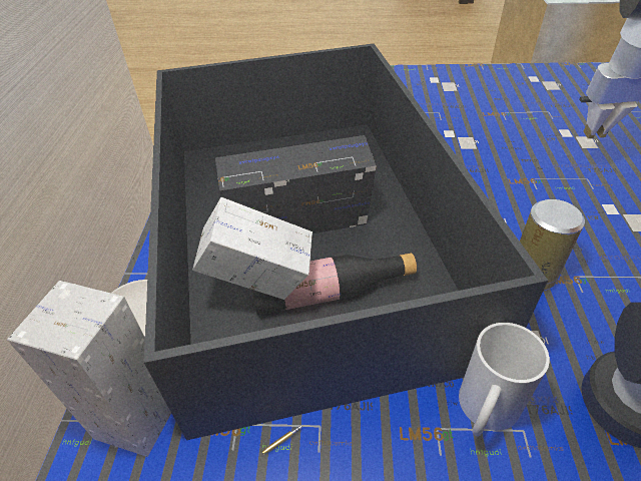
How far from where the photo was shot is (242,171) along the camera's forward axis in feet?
2.185

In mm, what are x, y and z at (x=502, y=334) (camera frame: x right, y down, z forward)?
(202, 104, 535)

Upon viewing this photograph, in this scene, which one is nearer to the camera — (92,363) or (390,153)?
(92,363)

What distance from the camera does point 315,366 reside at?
50.4 centimetres

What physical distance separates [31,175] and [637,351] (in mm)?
952

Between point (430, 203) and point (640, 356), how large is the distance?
13.81 inches

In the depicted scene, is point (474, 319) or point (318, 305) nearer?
point (474, 319)

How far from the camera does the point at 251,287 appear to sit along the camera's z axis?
1.985 ft

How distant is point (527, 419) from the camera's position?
560mm

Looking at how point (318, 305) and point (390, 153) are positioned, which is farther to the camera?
point (390, 153)

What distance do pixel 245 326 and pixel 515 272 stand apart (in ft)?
1.158

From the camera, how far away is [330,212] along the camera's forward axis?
74.7cm

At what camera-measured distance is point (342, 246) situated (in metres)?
0.764

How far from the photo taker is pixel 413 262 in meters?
0.678

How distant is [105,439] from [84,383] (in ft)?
0.495

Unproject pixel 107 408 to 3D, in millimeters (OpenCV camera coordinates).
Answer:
(-204, 161, 462)

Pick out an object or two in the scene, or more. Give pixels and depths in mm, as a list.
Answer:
- box (303, 182): 673 mm
- bottle (337, 281): 647 mm
- mug (512, 362): 560 mm

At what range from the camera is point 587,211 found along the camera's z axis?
0.807 meters
